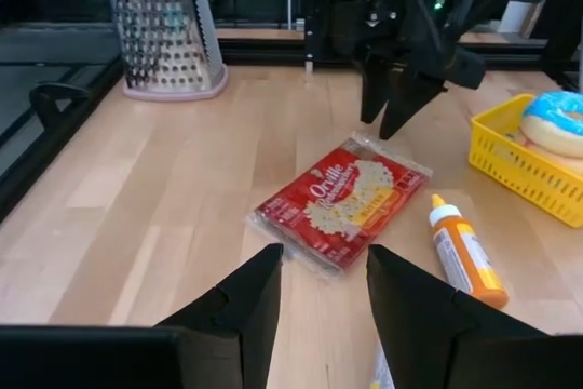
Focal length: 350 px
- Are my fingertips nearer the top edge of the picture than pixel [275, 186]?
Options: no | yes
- no
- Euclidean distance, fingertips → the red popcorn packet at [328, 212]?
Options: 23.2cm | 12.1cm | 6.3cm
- 23.2cm
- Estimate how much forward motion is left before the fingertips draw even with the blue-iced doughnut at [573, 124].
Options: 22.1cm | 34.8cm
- 22.1cm
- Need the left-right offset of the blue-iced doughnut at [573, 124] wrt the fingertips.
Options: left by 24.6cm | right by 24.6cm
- right by 24.6cm
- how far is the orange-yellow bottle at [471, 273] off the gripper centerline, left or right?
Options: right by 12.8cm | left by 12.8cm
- right by 12.8cm
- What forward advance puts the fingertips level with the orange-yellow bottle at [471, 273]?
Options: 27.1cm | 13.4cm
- 13.4cm
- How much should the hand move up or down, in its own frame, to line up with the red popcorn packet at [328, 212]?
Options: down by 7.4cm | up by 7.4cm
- down by 7.4cm
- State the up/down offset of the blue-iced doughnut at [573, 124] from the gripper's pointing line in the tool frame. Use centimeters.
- up by 1.1cm
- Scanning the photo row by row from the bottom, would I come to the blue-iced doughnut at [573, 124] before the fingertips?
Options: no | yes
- no
